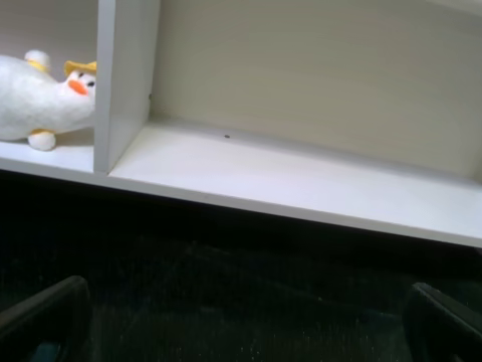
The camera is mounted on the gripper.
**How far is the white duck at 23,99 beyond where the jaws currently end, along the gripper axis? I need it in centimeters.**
20.5 centimeters.

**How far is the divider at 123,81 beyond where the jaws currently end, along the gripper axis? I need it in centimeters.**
22.4 centimeters.

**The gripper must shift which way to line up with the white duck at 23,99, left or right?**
Left.

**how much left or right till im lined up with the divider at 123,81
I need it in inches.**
Left 4.5 inches.

